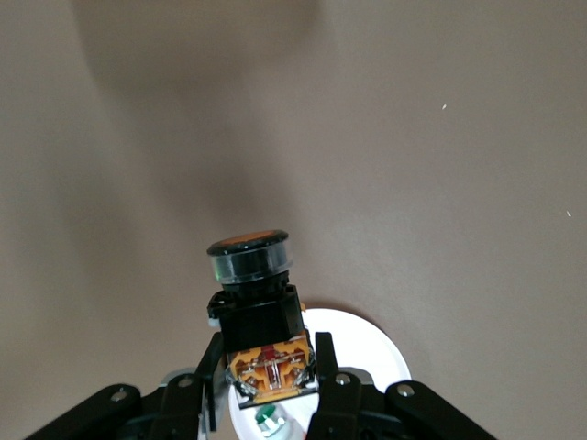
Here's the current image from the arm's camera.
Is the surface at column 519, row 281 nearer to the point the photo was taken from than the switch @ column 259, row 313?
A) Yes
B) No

B) No

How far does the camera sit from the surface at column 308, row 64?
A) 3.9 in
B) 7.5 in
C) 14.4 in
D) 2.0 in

C) 14.4 in

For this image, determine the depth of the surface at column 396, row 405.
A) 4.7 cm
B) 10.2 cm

B) 10.2 cm

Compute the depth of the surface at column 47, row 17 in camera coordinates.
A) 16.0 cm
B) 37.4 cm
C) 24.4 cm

B) 37.4 cm

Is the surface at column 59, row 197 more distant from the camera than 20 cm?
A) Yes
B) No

A) Yes

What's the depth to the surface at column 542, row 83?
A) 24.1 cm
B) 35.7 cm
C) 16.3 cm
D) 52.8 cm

B) 35.7 cm

